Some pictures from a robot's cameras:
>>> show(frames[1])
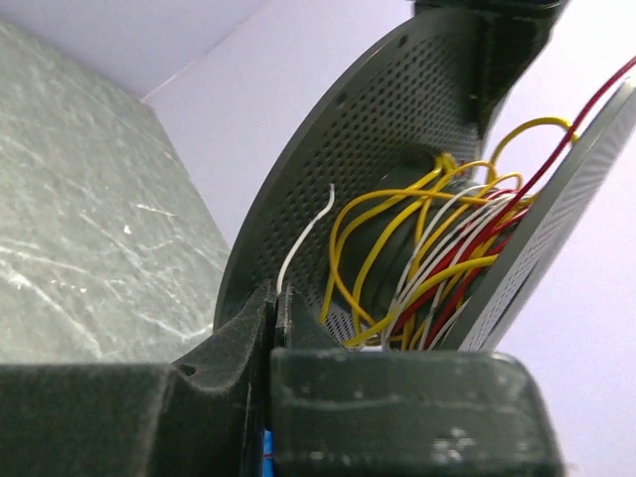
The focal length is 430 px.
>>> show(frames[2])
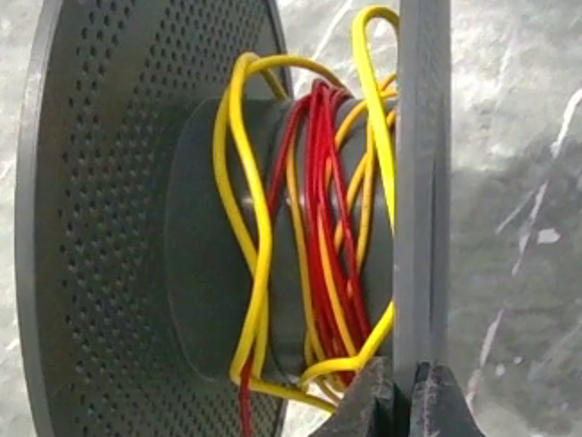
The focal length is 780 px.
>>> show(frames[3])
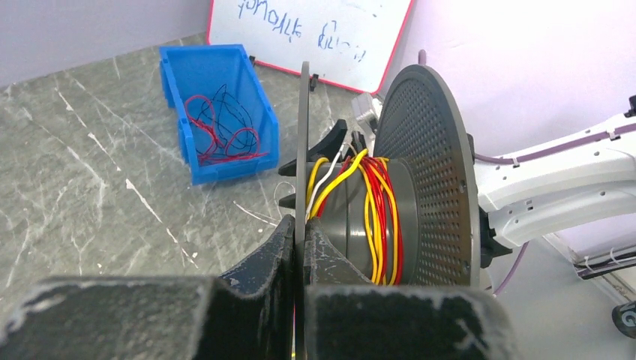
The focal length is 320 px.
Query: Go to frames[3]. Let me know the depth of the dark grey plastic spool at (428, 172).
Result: Approx. 0.164 meters.
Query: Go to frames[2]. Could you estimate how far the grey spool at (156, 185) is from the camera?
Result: Approx. 0.180 meters.
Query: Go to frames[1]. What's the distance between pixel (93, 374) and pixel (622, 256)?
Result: Approx. 0.764 meters.
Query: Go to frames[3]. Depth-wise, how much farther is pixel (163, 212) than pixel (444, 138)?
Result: Approx. 0.377 meters.
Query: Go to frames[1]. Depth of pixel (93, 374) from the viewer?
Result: Approx. 0.032 meters.
